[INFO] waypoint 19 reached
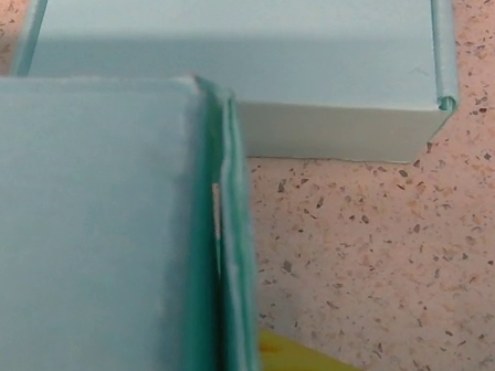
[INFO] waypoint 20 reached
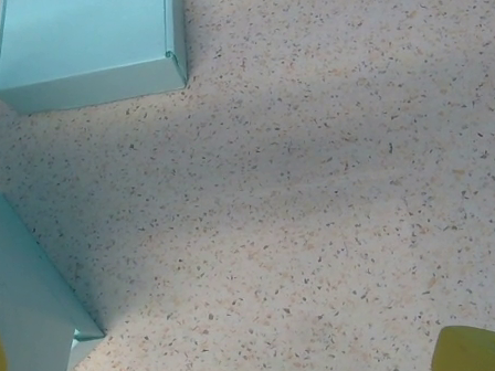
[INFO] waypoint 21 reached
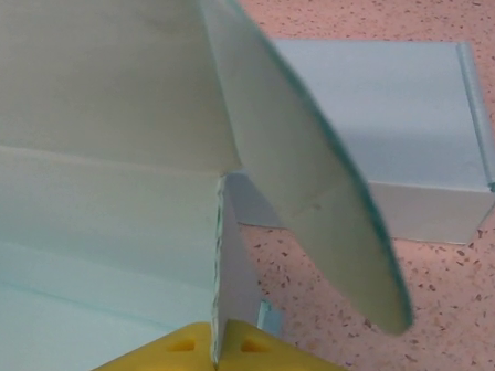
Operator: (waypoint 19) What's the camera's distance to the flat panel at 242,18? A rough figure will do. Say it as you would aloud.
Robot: One hundred fifty-two millimetres
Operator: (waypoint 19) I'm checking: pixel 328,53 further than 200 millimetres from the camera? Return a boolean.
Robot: False
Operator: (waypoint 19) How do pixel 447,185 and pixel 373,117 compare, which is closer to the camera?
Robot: Pixel 373,117
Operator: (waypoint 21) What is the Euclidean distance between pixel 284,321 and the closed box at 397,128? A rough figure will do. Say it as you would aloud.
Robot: One hundred two millimetres
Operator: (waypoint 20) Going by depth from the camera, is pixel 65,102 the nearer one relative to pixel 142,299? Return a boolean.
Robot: False
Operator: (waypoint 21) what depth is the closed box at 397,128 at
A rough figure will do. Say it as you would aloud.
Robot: Two hundred six millimetres
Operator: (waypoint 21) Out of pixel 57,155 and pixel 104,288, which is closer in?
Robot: Pixel 57,155
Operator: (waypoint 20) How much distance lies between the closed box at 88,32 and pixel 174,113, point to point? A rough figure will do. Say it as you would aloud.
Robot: Ninety-one millimetres
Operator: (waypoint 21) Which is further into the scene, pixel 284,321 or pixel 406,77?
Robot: Pixel 406,77
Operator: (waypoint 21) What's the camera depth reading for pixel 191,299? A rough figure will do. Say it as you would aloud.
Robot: One hundred sixty millimetres
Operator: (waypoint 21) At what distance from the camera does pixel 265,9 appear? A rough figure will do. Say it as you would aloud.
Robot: Three hundred forty-seven millimetres
